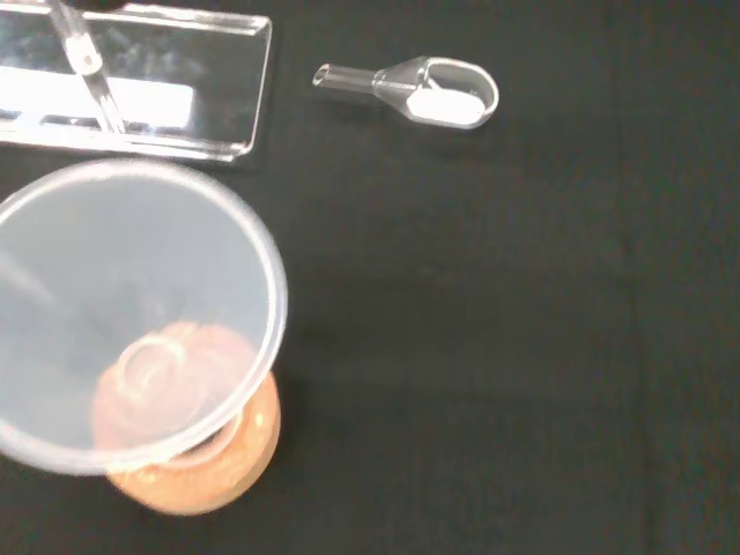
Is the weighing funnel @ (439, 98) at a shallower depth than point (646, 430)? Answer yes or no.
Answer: No.
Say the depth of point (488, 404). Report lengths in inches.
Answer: I'd say 13.7 inches.
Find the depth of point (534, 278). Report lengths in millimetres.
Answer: The camera is 376 millimetres from point (534, 278).
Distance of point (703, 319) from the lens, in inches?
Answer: It's roughly 14.7 inches from the lens.
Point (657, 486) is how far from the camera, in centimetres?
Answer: I'd estimate 33.6 centimetres.
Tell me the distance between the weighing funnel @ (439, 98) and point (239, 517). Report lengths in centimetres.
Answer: Estimated: 25.6 centimetres.
